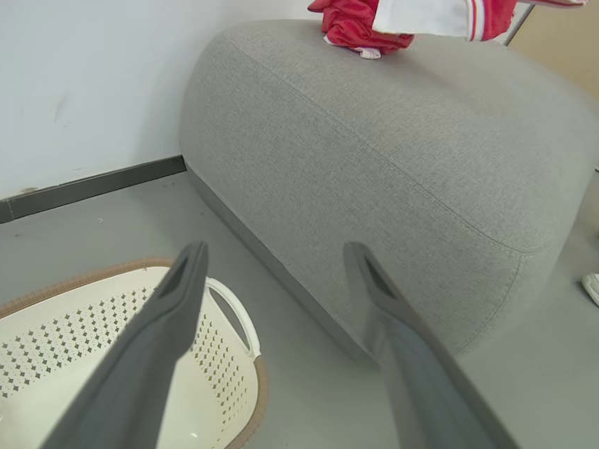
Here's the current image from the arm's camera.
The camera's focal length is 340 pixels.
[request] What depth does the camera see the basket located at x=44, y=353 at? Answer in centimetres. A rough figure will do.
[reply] 37cm
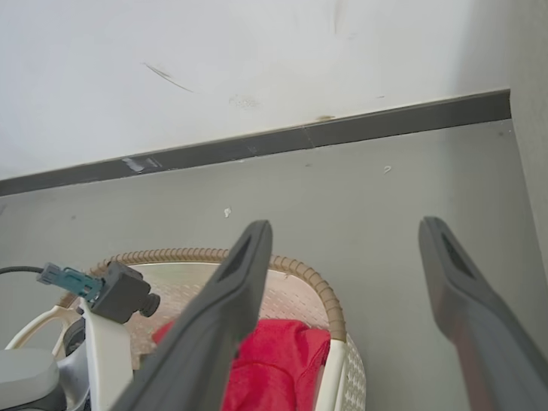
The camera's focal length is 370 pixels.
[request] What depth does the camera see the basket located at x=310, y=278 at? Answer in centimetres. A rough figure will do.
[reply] 26cm
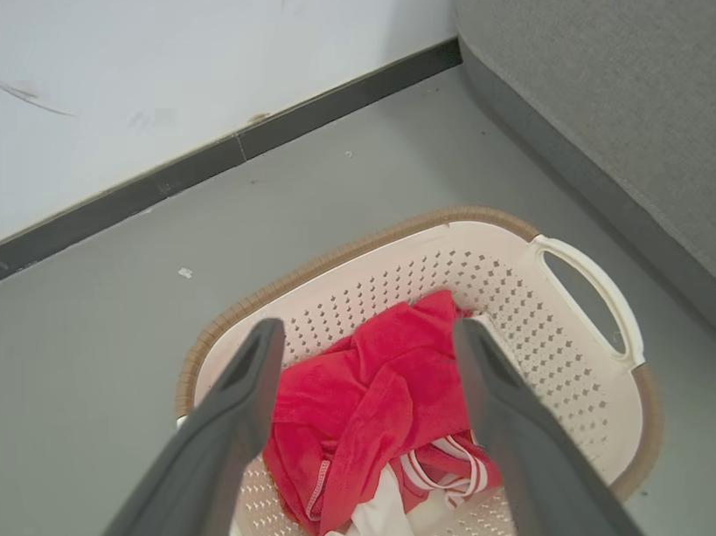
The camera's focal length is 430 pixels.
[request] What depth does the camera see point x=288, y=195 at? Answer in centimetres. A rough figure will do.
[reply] 52cm
